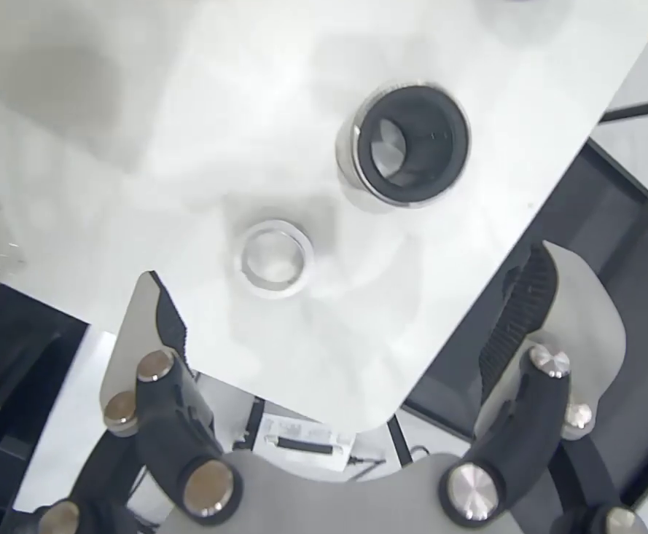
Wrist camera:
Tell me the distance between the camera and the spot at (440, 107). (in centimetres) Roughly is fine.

~13 cm

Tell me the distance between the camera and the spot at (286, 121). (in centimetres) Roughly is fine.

~20 cm

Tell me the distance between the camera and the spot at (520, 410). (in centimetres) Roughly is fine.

~7 cm

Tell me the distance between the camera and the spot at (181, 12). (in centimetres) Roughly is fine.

~18 cm

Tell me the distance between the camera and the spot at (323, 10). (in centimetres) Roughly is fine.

~18 cm

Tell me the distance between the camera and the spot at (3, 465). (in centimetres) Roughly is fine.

~63 cm

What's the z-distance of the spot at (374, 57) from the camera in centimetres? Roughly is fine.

~19 cm

